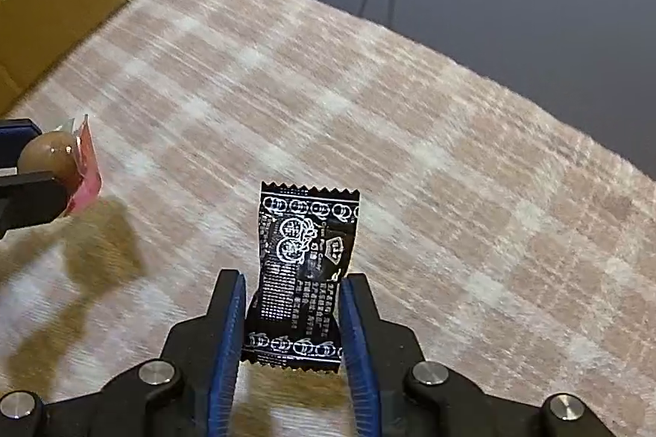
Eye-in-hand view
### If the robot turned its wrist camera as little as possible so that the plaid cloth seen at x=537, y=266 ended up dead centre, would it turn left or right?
right

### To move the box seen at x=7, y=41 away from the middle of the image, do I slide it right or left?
left

